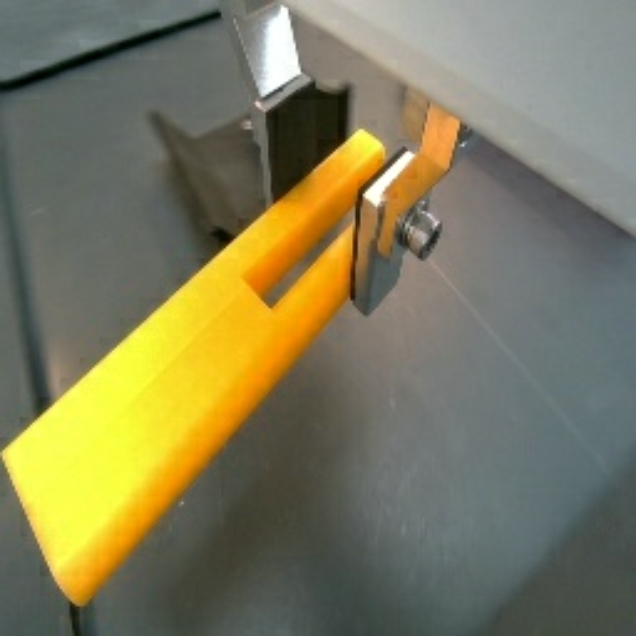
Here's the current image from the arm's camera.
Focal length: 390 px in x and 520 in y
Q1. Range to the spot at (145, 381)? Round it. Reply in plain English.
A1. The distance from the camera to the spot at (145, 381) is 0.12 meters.

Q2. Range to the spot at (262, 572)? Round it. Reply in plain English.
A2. The distance from the camera to the spot at (262, 572) is 0.18 meters.

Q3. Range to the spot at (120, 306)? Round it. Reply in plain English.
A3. The distance from the camera to the spot at (120, 306) is 0.26 meters.

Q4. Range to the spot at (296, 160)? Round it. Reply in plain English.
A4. The distance from the camera to the spot at (296, 160) is 0.15 meters.

